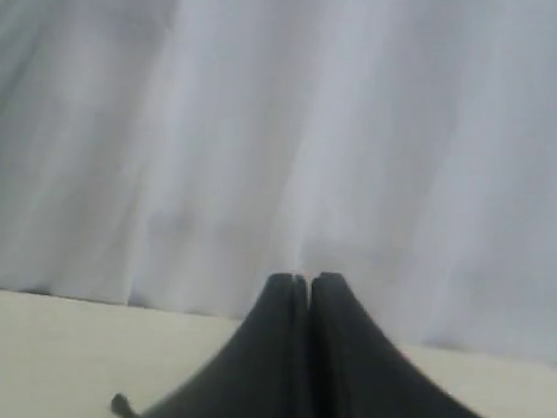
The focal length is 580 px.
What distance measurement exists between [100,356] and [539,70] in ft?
1.953

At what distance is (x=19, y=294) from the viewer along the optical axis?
0.674 meters

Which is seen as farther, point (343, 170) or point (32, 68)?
point (343, 170)

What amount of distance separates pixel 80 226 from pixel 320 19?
1.125 ft

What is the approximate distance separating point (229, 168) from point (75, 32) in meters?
0.207

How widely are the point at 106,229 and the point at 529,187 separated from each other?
531mm

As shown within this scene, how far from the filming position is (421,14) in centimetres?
64.9

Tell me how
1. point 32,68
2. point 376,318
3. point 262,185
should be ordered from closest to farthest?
point 32,68
point 262,185
point 376,318

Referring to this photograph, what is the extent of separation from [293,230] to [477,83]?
0.285 m

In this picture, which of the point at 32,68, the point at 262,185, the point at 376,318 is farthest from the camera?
the point at 376,318

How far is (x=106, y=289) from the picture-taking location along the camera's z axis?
0.683 m

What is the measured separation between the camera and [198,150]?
650 millimetres

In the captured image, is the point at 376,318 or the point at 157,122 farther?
the point at 376,318

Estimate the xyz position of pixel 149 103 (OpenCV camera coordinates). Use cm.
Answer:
(-13.4, -11.0, 61.5)

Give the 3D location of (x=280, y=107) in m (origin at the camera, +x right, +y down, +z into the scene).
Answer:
(0.002, -0.113, 0.651)

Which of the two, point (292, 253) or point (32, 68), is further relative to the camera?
point (292, 253)

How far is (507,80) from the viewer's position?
699mm

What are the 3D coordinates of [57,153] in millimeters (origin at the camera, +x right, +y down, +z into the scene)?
(-226, -58, 617)

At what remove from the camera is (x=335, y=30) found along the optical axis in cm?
63.4

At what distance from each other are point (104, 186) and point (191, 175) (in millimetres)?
91

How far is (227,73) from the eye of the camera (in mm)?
626

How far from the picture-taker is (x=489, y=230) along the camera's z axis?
0.769 m

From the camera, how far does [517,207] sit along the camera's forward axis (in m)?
0.765
